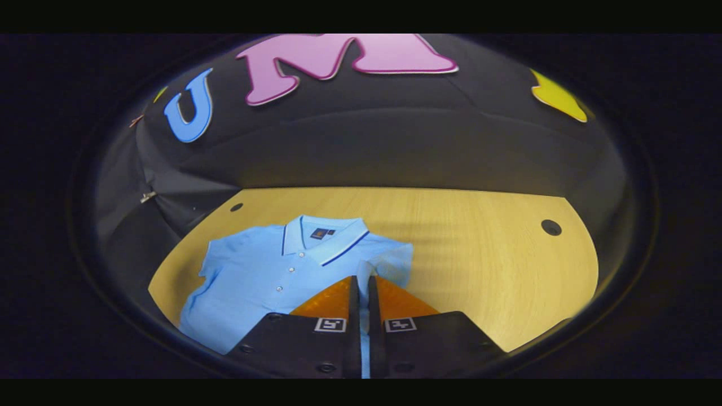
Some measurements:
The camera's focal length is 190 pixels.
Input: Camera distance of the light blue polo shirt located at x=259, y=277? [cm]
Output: Its depth is about 26 centimeters.
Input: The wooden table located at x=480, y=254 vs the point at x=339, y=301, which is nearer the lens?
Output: The point at x=339, y=301, I think.
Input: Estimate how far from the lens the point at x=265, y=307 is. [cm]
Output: About 21 centimeters from the camera.
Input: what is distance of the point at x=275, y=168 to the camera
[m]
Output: Somewhere near 0.47 meters.
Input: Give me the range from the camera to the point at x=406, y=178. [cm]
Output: That's 42 centimeters.
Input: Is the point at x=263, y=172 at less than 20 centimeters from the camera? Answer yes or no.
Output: no
